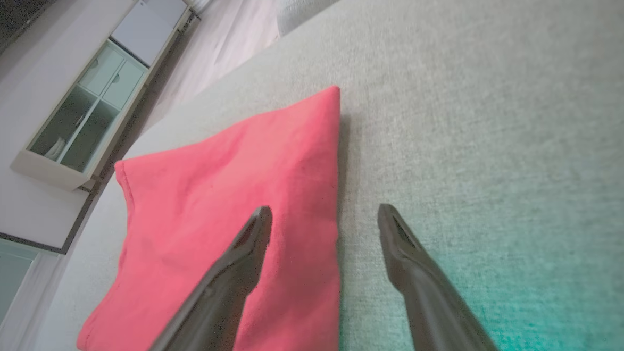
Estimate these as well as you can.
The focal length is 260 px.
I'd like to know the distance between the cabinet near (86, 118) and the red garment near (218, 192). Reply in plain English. The vector from the cabinet near (86, 118) to the red garment near (218, 192) has a length of 2251mm.
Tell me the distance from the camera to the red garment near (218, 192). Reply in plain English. The camera sees the red garment near (218, 192) at a depth of 146mm.
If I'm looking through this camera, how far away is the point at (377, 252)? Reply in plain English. Seen from the camera, the point at (377, 252) lies at a depth of 110mm.
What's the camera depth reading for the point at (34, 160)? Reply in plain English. From where the picture was taken, the point at (34, 160) is about 1587mm away.
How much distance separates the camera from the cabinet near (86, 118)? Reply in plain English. From the lens, the cabinet near (86, 118) is about 1800mm away.
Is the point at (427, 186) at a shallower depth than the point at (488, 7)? yes
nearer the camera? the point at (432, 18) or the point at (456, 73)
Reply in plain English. Of the point at (432, 18) and the point at (456, 73), the shallower in depth is the point at (456, 73).
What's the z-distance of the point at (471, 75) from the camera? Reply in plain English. The z-distance from the camera to the point at (471, 75) is 123mm.
